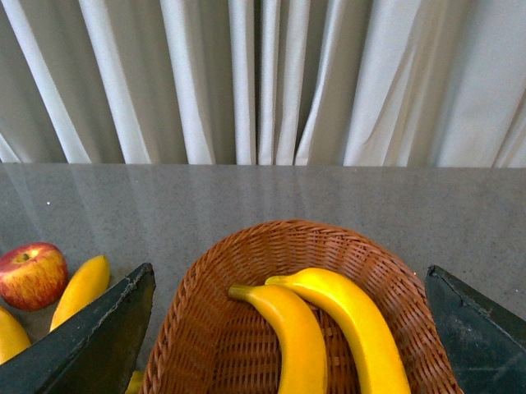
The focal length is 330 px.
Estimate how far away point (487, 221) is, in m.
0.506
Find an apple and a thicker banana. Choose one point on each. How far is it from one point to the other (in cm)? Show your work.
Apple: pixel (34, 270), depth ≈ 35.7 cm
Thicker banana: pixel (88, 283), depth ≈ 36.2 cm
Offset in the image plane ≈ 6.0 cm
Depth offset = 36.2 - 35.7 = 0.5 cm
Total distance = sqrt(offset in the image plane^2 + depth offset^2) = sqrt(6.0^2 + 0.5^2) = 6.0 cm
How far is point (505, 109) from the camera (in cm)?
56.2
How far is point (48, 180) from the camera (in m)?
0.630
